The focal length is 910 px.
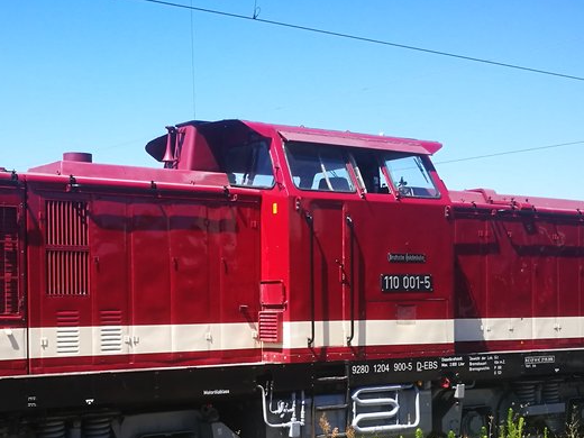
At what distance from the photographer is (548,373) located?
1230cm

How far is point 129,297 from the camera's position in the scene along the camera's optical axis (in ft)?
29.4

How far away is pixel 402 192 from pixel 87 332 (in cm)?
433

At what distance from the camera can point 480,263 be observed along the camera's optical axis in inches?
470

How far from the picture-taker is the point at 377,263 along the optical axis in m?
10.5

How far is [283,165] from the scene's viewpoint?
32.8 ft

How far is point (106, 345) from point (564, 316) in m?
6.96

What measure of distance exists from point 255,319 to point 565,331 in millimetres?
5141

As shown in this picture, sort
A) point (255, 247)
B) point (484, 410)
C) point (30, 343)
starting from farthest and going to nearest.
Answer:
point (484, 410), point (255, 247), point (30, 343)

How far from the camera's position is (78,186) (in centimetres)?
877

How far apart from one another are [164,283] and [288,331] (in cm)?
145

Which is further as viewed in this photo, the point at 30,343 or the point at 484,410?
the point at 484,410

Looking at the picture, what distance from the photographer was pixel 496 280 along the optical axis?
39.8 ft

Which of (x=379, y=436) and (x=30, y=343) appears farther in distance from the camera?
(x=379, y=436)

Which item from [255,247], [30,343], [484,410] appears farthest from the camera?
[484,410]

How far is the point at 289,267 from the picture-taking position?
969cm

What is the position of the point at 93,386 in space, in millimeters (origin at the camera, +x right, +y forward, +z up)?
(-1848, 8238, -1561)

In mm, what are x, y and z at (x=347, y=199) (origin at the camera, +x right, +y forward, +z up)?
(605, 10331, 206)

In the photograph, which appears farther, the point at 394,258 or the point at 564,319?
the point at 564,319

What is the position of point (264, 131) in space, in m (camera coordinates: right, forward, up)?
(-0.32, 10.13, 0.94)

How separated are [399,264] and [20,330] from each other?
456 centimetres

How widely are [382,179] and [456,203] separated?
4.35 ft

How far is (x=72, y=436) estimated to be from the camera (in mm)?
8421
